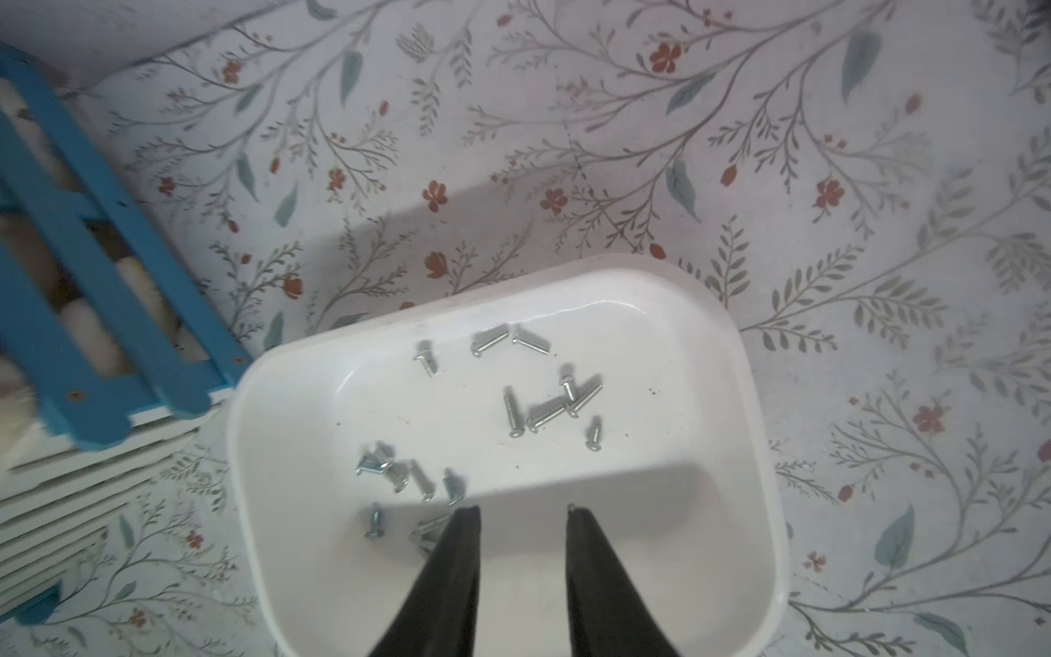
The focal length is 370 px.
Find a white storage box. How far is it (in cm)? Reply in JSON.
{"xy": [757, 454], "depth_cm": 13.7}
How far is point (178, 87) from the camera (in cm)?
26.5
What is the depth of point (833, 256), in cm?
18.6
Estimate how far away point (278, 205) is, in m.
0.252
